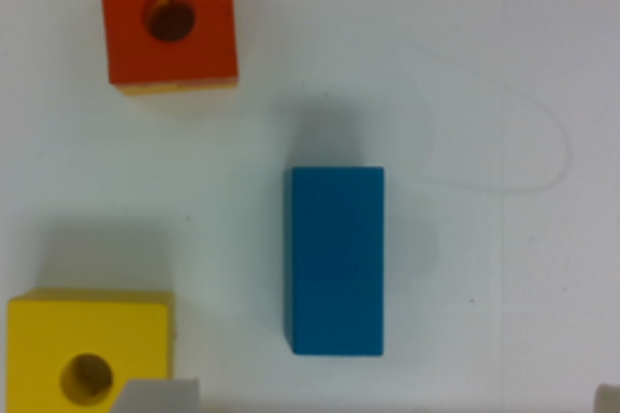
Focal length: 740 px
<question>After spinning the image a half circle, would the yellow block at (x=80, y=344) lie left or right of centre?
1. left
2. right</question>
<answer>2</answer>
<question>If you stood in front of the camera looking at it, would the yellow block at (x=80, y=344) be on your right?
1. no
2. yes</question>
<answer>2</answer>
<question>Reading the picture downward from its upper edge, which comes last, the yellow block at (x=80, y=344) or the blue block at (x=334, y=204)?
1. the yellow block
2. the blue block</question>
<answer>1</answer>
